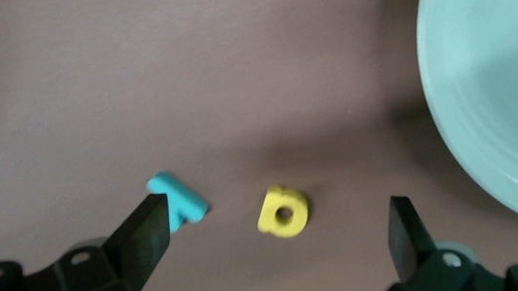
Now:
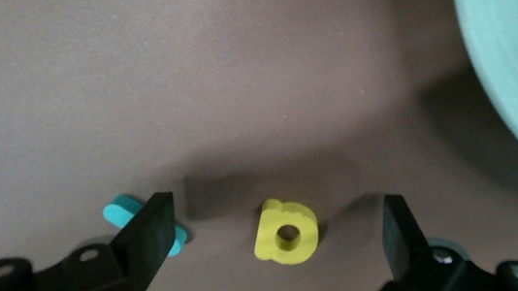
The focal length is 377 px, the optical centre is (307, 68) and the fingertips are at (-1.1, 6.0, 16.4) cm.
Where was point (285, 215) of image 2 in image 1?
[283, 199]
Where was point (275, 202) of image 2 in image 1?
[277, 188]
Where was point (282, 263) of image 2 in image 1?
[278, 236]
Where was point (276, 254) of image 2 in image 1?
[274, 228]
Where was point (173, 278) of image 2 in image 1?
[193, 241]
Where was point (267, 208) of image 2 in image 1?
[270, 192]
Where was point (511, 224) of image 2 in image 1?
[450, 219]
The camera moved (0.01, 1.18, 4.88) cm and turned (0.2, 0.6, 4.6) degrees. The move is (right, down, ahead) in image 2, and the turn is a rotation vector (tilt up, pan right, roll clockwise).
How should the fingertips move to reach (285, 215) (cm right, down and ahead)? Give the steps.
In image 1: (283, 199)
Lens distortion: small
Without the rotation = (283, 199) rotated by (-0.2, -0.6, -4.6) degrees = (290, 202)
Parallax in y = 202 - 215 = -13 px
Pixels from centre = 202 - 68 = 134 px
Depth = (focal length * move down - pixels from centre * move ahead) / parallax = (377 * 1.18 - 134 * 4.88) / (-13) = (444.86 - 653.92) / (-13) = -209.06 / (-13) = 16.1 cm
Right of the camera = (x - centre x) * depth / focal length = (285 - 307) * 16.1 / 377 = -0.9 cm
Down from the camera = (y - centre y) * depth / focal length = (215 - 68) * 16.1 / 377 = 6.3 cm
From the fingertips = (right, down, depth) - fingertips = (-0.9, 6.3, 16.1) - (-1.1, 6.0, 16.4) = (0.2, 0.3, -0.3) cm
Between the fingers? yes
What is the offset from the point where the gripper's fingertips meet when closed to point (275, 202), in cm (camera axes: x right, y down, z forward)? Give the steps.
In image 1: (277, 188)
Lens distortion: small, but the shift is too small to rely on once the turn is undone
Depth: about 15.6 cm
Right of the camera = (x - centre x) * depth / focal length = (275 - 307) * 15.6 / 377 = -1.3 cm
Down from the camera = (y - centre y) * depth / focal length = (202 - 68) * 15.6 / 377 = 5.5 cm
From the fingertips = (right, down, depth) - fingertips = (-1.3, 5.5, 15.6) - (-1.1, 6.0, 16.4) = (-0.2, -0.5, -0.8) cm
Between the fingers? yes
